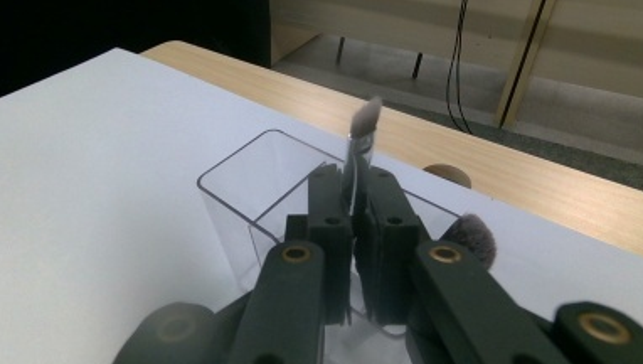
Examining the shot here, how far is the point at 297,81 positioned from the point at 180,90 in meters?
0.15

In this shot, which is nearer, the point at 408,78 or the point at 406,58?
the point at 408,78

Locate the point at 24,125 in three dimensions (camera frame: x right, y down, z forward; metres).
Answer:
(-0.352, -0.067, 0.421)

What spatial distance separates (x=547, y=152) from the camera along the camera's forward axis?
1.33m

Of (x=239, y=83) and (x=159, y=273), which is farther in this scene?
(x=239, y=83)

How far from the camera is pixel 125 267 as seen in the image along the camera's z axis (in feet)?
0.90

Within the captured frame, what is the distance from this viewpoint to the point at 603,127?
1409mm

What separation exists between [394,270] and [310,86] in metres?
0.44

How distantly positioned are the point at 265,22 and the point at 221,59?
0.85 meters

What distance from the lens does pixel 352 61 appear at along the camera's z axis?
191.5 cm

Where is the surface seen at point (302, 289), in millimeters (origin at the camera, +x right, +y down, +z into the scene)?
(-3, 18, 61)

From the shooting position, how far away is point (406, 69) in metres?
1.82

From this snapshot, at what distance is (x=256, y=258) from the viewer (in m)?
0.20

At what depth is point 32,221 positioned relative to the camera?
0.31m

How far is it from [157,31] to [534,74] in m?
1.29

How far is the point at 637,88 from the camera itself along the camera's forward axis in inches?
44.18

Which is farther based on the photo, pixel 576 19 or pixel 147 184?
pixel 576 19
